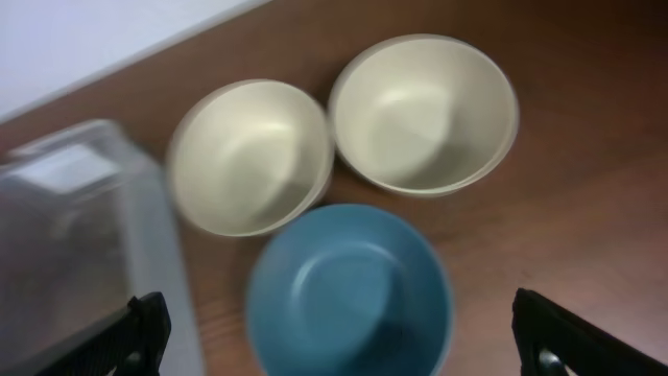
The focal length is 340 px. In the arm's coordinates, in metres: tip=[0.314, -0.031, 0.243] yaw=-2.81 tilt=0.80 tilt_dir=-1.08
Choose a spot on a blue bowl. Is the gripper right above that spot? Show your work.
Blue bowl: at (349, 298)
Going straight down, the gripper lands at: (375, 312)
Offset right in the picture ≈ -0.026 m
Offset up in the picture ≈ 0.013 m
Picture right, in the arm's axes = (cos(yaw), sin(yaw)) = (cos(-2.81), sin(-2.81)) = (-0.946, -0.326)
Picture up, in the arm's axes = (-sin(yaw), cos(yaw)) = (0.326, -0.946)
Move = offset right × picture right + offset up × picture up = -0.026 × (-0.946, -0.326) + 0.013 × (0.326, -0.946) = (0.029, -0.004) m
New position = tip + move = (0.314, -0.031) + (0.029, -0.004) = (0.343, -0.035) m
Distance to move = √(0.029² + (-0.004)²) = 0.029 m
Lined up (within 0.02 m)? 0.029 ≥ 0.02, so no
